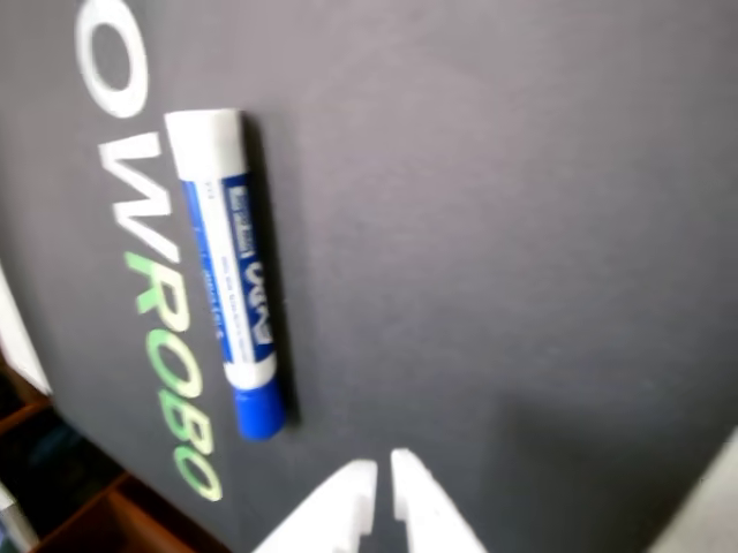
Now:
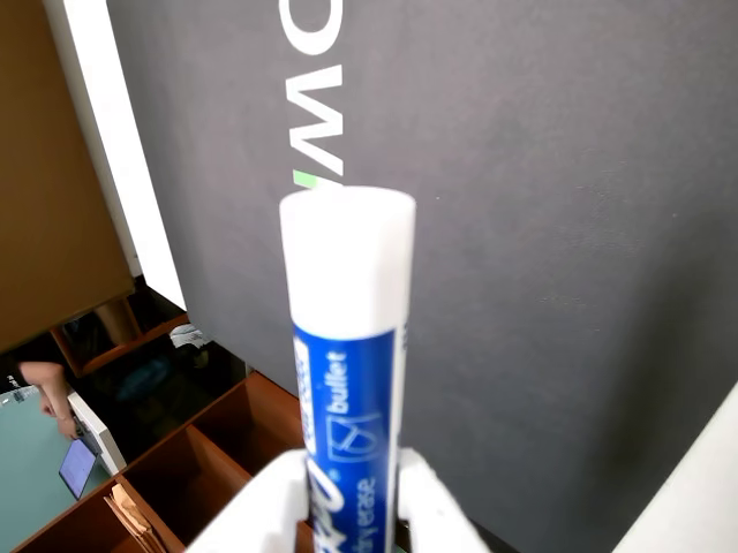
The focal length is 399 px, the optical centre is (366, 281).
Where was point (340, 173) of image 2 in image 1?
[175, 258]
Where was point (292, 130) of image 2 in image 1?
[115, 205]
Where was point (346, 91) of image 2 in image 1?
[164, 160]
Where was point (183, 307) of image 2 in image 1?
[51, 392]
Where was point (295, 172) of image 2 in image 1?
[127, 253]
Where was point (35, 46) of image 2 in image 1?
out of view
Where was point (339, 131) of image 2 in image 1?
[166, 211]
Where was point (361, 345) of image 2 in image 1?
moved
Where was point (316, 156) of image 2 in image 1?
[145, 236]
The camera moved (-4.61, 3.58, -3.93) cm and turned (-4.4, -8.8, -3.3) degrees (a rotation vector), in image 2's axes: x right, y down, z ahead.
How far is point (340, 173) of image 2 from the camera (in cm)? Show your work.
Match in image 1: (175, 258)
Lens distortion: small
Without the rotation = (175, 258) rotated by (4.4, 8.8, 3.3) degrees = (247, 221)
Disparity in x = 247 - 340 = -93 px
Pixels from centre = 247 - 366 = -119 px
Depth = (focal length * move right - pixels from centre * move ahead) / disparity = (399 * (-4.61) - (-119) * (-3.93)) / (-93) = (-1839.39 - 467.67) / (-93) = -2307.06 / (-93) = 24.8 cm
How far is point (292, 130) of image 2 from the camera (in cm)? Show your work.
Match in image 1: (115, 205)
Lens distortion: small
Without the rotation = (115, 205) rotated by (4.4, 8.8, 3.3) degrees = (195, 168)
Disparity in x = 195 - 292 = -97 px
Pixels from centre = 195 - 366 = -171 px
Depth = (focal length * move right - pixels from centre * move ahead) / disparity = (399 * (-4.61) - (-171) * (-3.93)) / (-97) = (-1839.39 - 672.03) / (-97) = -2511.42 / (-97) = 25.9 cm
